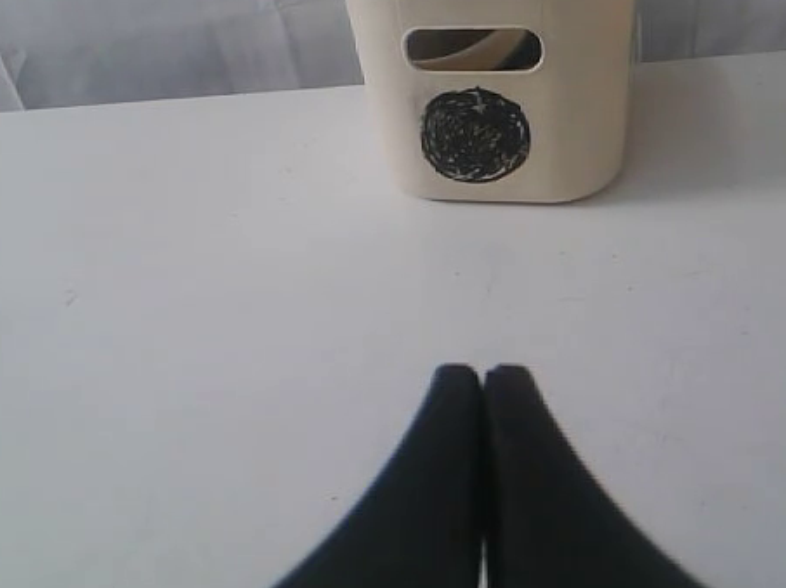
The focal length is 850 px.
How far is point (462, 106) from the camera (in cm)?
48.9
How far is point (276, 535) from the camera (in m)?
0.328
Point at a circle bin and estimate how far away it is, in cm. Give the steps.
Position in the image: (533, 134)
Opposite edges: (356, 45), (630, 45)
Span in pixels = 630 − 356 = 274 px
Actual span ≈ 15.7 cm
Depth = focal length × actual span ÷ span in pixels = 850 × 15.7 ÷ 274 = 48.7 cm
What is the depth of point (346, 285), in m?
0.473
